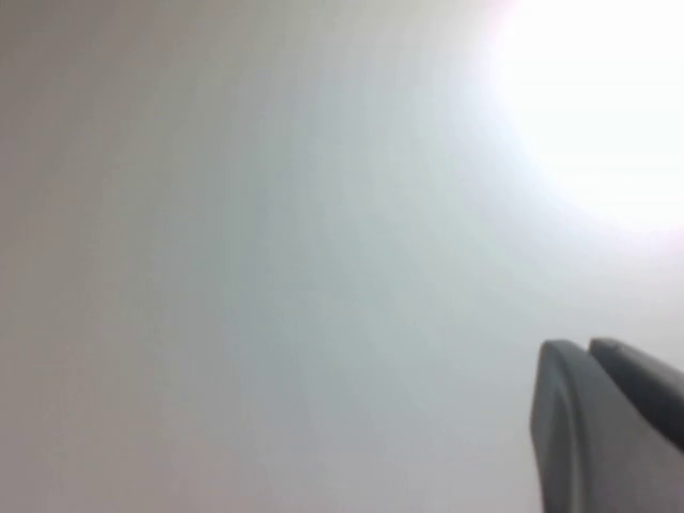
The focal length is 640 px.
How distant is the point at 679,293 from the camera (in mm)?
654
